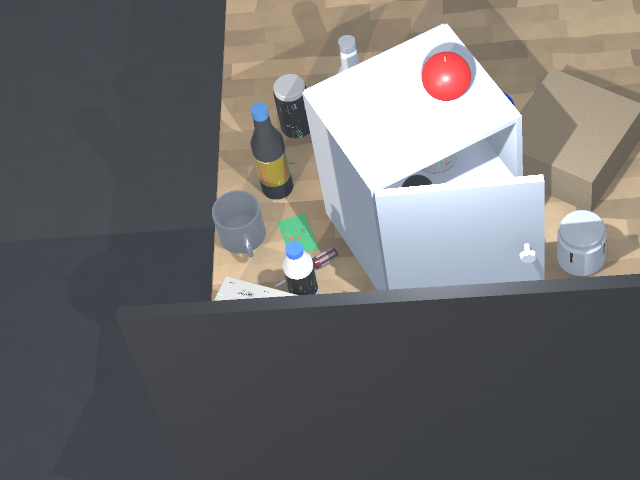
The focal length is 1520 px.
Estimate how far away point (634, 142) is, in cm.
280.6
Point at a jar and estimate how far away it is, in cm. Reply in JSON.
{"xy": [291, 105], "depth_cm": 284.3}
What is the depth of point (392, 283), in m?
2.61
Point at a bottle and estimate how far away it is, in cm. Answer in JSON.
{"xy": [270, 155], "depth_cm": 274.4}
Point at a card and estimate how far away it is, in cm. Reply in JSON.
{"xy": [298, 232], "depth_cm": 280.4}
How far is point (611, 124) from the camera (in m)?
2.74
